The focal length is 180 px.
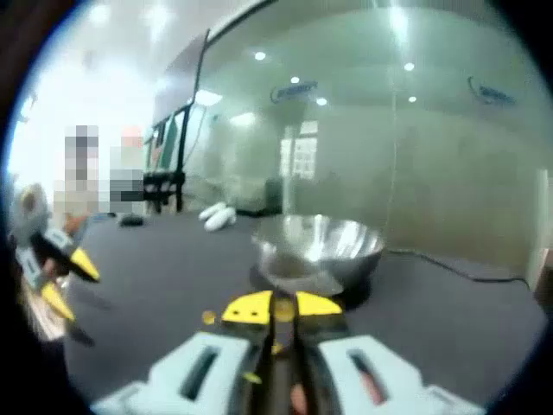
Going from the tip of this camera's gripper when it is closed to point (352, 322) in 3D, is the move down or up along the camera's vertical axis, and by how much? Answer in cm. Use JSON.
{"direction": "down", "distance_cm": 8.6}

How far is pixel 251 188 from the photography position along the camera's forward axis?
85.6 centimetres

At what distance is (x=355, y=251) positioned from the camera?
269mm

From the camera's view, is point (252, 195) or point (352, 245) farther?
point (252, 195)

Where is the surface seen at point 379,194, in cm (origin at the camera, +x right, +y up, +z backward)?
(28.6, 4.3, -49.0)

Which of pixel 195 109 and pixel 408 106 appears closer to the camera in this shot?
pixel 408 106

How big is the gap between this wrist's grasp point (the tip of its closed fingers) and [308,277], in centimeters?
5.1

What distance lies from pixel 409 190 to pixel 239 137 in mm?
794

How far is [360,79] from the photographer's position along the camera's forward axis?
0.454 metres

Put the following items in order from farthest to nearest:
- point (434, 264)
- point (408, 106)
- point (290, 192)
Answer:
point (290, 192) > point (408, 106) > point (434, 264)

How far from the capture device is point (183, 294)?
208mm

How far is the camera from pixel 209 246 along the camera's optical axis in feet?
1.262

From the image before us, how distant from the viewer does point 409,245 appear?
441mm

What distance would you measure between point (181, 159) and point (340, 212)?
0.795 meters

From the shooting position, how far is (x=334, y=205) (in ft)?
1.966

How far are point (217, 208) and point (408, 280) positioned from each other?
599mm

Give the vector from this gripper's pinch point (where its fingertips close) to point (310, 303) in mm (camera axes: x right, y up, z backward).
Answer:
(3, 4, 40)

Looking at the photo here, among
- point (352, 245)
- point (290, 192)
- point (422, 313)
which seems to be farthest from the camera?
point (290, 192)

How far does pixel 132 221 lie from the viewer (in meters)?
0.429

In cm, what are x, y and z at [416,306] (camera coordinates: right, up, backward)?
(20.0, -14.7, -19.1)

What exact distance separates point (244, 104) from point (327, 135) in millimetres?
515

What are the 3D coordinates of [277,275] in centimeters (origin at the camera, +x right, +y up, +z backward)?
(-0.7, -7.4, -19.5)

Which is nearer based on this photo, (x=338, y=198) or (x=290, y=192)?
(x=338, y=198)

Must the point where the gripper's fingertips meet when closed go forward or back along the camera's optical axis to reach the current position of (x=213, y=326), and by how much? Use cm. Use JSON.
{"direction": "forward", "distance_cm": 3.6}

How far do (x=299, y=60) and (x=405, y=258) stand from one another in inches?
32.21

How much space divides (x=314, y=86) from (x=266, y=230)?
0.588 meters

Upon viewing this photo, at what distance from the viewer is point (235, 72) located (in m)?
0.837
